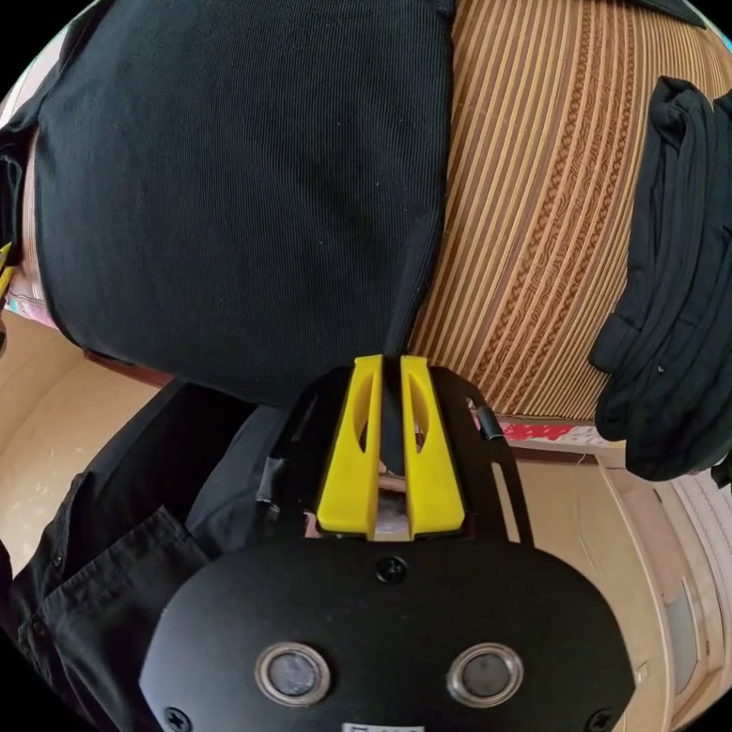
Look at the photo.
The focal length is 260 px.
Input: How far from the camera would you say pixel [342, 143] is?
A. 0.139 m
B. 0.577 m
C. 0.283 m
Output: A
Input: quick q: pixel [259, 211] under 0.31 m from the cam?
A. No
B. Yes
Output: B
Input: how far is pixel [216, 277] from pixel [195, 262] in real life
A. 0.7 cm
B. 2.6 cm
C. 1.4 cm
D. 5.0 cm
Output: B
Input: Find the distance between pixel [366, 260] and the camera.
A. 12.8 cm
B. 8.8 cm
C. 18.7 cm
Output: C
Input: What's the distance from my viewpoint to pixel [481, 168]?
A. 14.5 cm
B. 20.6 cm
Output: A
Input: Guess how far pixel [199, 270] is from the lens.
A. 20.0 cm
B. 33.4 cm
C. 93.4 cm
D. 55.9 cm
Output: A
